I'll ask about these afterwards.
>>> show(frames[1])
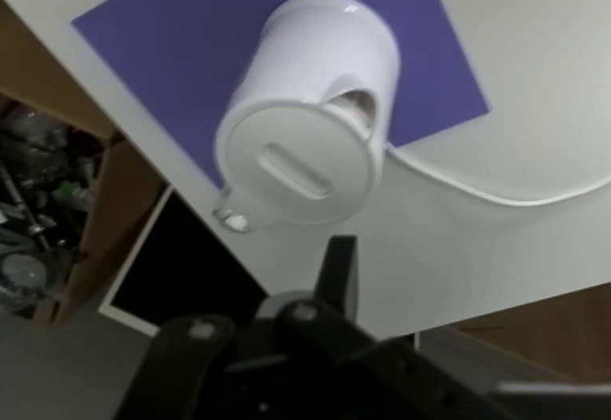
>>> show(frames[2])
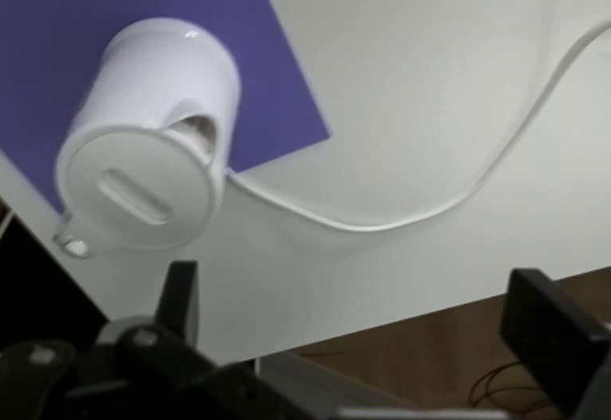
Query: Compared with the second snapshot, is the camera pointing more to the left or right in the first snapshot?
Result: left
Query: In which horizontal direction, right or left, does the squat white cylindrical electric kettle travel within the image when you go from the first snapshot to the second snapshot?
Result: left
